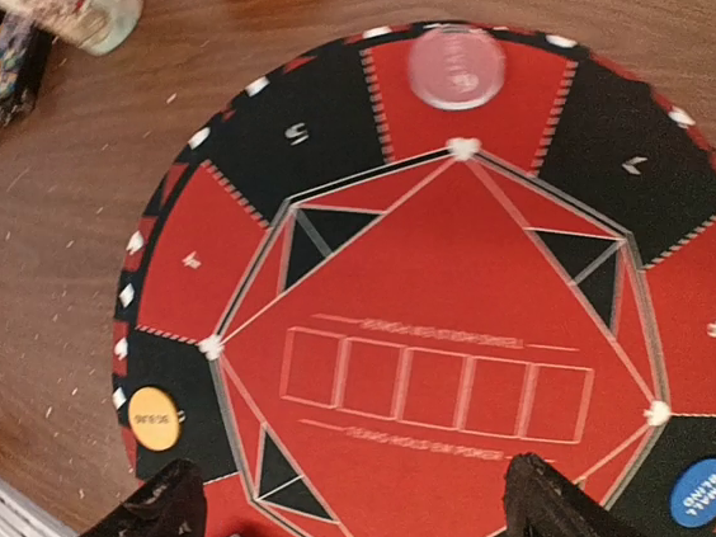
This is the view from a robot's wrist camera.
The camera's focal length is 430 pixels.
how far apart the spot at (254, 244) and the spot at (178, 169)
Measure in centimeters. Return JSON. -> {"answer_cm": 9.1}
From where this photo was taken, how far away is the spot at (221, 329) in centimeters? Return JSON. -> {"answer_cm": 27.7}
Estimate how far from the lens the spot at (359, 380) is. Measure in centimeters. Return JSON. -> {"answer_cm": 25.3}
Say the depth of the spot at (324, 55). Measure in centimeters. Return JSON. -> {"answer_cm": 27.7}
What's the depth of the spot at (281, 142) in this frame in centimeters? Return JSON. -> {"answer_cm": 27.8}
What's the camera's distance to the spot at (293, 146) in centimeters? Return JSON. -> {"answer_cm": 27.6}
Measure the straight-line distance from the spot at (281, 142) to the spot at (221, 329). Measure in centimeters. Return JSON. -> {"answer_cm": 13.2}
Camera distance of the spot at (178, 169) in centimeters? Return JSON. -> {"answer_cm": 29.8}
